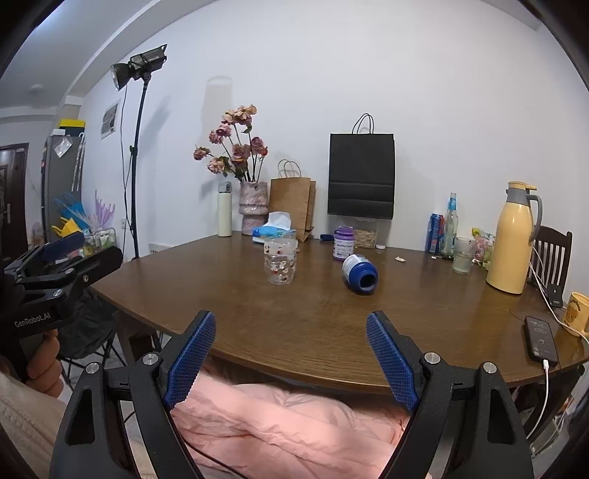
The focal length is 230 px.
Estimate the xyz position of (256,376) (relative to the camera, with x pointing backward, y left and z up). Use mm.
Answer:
(-339, 58, -217)

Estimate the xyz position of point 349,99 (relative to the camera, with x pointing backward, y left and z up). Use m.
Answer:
(-0.816, -0.263, 0.664)

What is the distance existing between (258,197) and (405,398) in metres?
0.940

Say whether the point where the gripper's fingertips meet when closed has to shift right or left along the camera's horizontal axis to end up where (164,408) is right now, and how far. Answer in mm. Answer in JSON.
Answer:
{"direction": "left", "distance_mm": 39}

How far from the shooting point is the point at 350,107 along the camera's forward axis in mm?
825

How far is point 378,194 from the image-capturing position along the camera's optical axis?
29.63 inches

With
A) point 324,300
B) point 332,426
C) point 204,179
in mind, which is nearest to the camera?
point 332,426

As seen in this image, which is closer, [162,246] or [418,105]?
[418,105]

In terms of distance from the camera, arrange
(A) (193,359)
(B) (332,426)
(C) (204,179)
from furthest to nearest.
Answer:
(C) (204,179), (B) (332,426), (A) (193,359)

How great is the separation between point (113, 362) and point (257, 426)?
1.250 metres

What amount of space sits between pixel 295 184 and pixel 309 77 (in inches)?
21.72

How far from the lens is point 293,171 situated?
97.0cm

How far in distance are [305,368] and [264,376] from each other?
13.4 cm

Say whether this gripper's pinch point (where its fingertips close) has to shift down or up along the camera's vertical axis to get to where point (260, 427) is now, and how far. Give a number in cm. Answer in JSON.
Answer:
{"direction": "down", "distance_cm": 14.9}

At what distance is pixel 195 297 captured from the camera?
0.392 metres

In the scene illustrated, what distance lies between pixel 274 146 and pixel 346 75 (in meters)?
0.499

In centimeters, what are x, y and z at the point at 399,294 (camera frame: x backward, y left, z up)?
(-42.9, -23.0, -9.5)

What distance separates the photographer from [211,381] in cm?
24.8

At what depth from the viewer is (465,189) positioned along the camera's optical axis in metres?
0.736

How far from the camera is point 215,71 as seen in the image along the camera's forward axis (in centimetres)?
96.9

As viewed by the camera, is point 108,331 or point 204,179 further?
point 204,179

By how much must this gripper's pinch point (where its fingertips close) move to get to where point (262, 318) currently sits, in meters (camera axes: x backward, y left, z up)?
(-0.210, 0.045, -0.071)

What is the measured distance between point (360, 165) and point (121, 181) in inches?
68.69

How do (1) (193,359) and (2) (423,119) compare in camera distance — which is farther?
(2) (423,119)

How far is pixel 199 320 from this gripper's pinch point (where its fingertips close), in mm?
54

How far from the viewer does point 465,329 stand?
11.05 inches

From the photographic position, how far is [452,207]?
2.433ft
